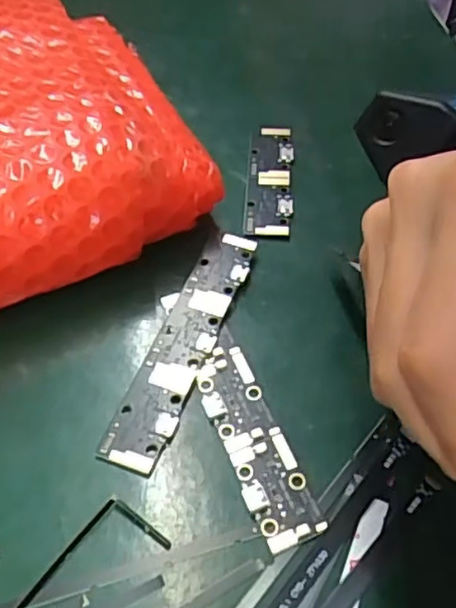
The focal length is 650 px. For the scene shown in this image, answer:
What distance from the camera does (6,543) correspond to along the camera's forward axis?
8.46 inches

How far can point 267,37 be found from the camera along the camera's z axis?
0.386 metres

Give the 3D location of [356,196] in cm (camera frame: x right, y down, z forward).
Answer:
(6.2, -5.2, 30.8)

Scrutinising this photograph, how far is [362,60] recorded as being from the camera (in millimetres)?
376

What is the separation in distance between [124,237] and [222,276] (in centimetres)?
4.5

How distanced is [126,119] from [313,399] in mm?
138

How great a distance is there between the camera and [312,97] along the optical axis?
35.8 cm

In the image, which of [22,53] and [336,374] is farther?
[22,53]

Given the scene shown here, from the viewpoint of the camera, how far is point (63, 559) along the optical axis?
0.695 feet

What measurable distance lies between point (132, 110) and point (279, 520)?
175 mm

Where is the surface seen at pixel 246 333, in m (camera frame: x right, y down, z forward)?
(0.008, 0.012, 0.264)

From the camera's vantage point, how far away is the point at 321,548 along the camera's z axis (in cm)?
21.3

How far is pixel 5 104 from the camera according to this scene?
261mm

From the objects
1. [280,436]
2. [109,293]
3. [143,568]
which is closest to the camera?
[143,568]

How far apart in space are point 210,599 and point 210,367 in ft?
0.266

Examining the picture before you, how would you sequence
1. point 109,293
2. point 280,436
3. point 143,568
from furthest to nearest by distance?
1. point 109,293
2. point 280,436
3. point 143,568

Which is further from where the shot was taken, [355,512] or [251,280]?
[251,280]

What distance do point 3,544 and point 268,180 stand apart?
0.191 m

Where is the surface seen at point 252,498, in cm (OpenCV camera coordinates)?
(0.8, 6.5, 22.2)

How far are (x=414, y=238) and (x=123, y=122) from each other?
0.525 feet

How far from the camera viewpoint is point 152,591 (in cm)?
20.6

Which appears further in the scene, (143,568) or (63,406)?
(63,406)

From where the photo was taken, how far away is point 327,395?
0.815 ft
